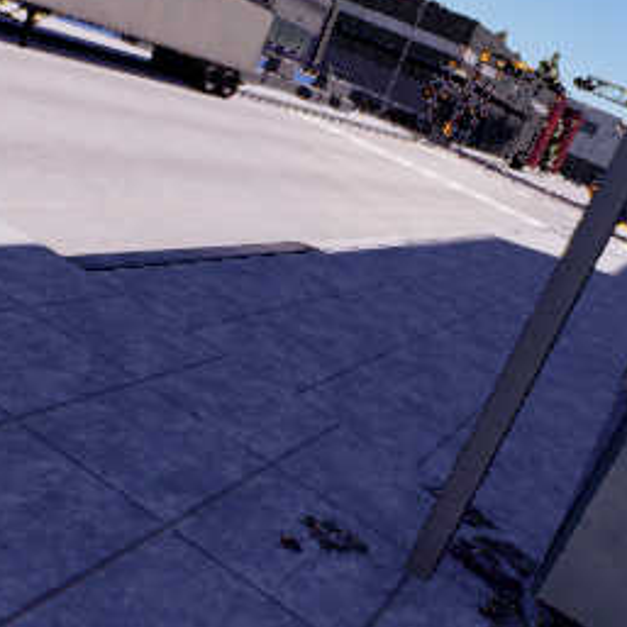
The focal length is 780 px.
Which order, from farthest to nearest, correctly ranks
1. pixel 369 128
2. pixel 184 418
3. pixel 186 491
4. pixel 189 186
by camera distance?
pixel 369 128 → pixel 189 186 → pixel 184 418 → pixel 186 491

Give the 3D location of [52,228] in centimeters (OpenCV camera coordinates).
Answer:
(-309, -101, 943)

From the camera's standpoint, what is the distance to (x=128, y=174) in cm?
1350

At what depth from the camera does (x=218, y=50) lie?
3027 cm

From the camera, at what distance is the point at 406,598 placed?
4726 mm

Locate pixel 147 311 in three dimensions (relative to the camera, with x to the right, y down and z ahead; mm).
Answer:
(-1553, -18, 7436)

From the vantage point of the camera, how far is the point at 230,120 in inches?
1039

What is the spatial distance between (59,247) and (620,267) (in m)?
25.6

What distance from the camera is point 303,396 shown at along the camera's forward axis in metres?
6.97

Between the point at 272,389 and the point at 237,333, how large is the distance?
112cm

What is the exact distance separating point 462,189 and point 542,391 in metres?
28.8

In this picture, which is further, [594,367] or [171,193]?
[171,193]

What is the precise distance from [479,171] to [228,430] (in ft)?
179

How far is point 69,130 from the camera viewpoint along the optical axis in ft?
49.1

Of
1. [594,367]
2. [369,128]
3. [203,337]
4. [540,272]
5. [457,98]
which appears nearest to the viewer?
[203,337]

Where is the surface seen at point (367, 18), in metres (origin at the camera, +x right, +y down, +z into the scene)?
(5.26, -28.12, 75.15)

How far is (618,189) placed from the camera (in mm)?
4199

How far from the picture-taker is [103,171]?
42.6 feet

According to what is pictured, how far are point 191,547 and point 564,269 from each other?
263 centimetres

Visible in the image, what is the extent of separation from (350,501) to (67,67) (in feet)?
67.6

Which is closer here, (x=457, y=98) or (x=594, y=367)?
(x=594, y=367)

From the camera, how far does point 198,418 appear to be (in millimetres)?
5865

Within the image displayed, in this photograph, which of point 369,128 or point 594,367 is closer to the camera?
point 594,367
